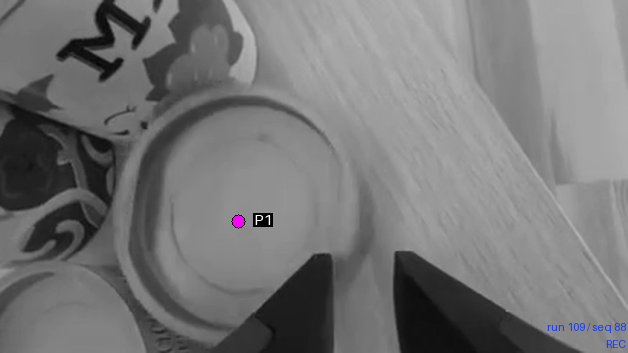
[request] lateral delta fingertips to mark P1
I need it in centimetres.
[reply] left 3.0
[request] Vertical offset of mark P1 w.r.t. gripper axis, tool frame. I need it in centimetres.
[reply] up 0.5
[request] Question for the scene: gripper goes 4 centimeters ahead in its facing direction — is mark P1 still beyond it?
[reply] no
